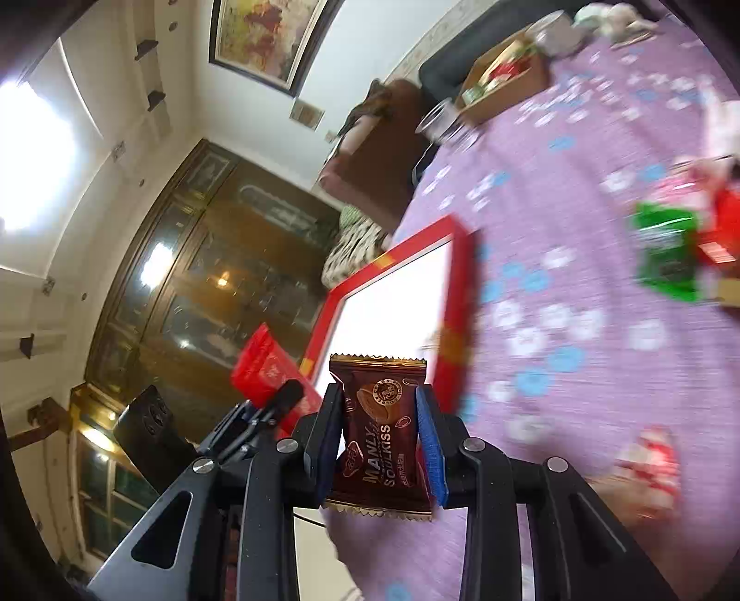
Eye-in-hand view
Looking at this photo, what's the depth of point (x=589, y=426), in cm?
approx. 10 centimetres

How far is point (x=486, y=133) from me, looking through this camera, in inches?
approx. 13 inches

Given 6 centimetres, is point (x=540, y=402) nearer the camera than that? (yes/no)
no

